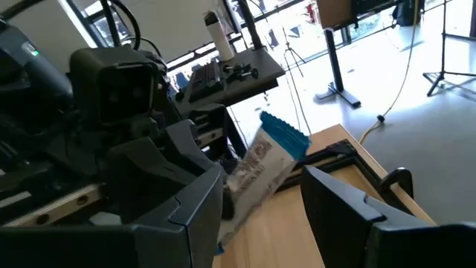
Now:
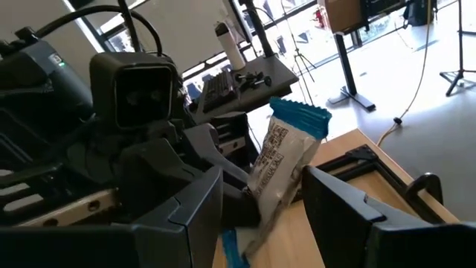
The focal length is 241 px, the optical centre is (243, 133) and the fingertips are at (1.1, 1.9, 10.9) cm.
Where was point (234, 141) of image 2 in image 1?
[212, 132]
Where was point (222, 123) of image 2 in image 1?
[202, 114]
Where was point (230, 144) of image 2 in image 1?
[208, 136]
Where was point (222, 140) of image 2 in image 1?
[200, 131]
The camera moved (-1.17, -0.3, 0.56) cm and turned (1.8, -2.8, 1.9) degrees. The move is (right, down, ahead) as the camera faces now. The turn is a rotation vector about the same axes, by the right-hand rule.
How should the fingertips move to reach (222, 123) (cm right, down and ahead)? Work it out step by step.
In image 1: (202, 114)
Lens distortion: small
Without the rotation = (202, 114) rotated by (-1.8, 2.8, -1.9) degrees = (214, 123)
Disparity in x = 214 - 222 = -8 px, too small to triangulate
Estimated depth: about 22.2 cm
Right of the camera = (x - centre x) * depth / focal length = (222 - 243) * 22.2 / 241 = -1.9 cm
Down from the camera = (y - centre y) * depth / focal length = (123 - 133) * 22.2 / 241 = -0.9 cm
Offset = (right, down, depth) - fingertips = (-1.9, -0.9, 22.2) - (1.1, 1.9, 10.9) = (-3.0, -2.8, 11.3) cm
Is that point where the fingertips would close? no
